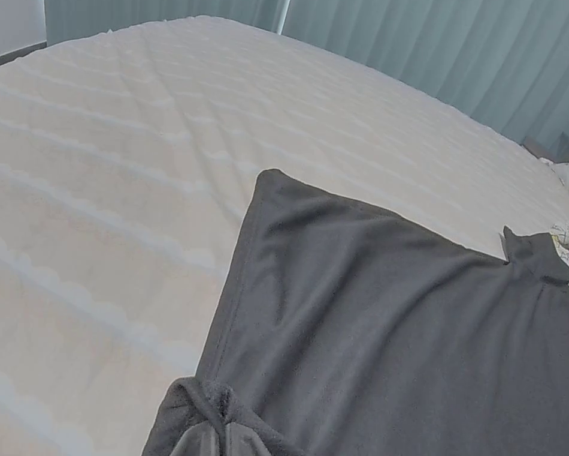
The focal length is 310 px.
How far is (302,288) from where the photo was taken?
9.38 inches

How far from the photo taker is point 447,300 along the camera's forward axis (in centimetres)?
29.9

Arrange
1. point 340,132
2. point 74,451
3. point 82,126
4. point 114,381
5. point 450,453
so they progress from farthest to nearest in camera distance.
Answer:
point 340,132
point 82,126
point 450,453
point 114,381
point 74,451

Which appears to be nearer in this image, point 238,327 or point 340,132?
point 238,327

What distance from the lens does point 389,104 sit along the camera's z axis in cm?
82.0

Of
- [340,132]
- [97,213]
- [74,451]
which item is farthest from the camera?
[340,132]

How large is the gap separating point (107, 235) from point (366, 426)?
23.6cm

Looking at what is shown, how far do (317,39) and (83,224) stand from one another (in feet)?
5.20

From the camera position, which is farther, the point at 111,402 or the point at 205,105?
the point at 205,105

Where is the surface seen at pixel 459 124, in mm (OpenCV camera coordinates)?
(605, -358, 1013)

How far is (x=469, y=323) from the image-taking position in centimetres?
28.6

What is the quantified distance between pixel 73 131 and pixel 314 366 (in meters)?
0.36

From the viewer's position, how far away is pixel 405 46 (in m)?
1.41

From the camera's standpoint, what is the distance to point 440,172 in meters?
0.56

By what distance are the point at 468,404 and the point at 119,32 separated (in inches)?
38.83

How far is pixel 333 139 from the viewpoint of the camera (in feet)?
1.61

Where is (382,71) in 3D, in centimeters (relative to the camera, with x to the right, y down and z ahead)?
(50.6, -78.0, 149.6)

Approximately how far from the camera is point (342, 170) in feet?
1.39

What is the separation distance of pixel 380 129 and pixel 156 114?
428 mm

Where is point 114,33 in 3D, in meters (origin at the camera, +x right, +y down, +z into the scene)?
(-0.409, -0.519, 0.662)

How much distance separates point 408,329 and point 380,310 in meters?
0.03

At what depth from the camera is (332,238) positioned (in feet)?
0.96

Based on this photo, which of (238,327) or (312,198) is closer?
(238,327)
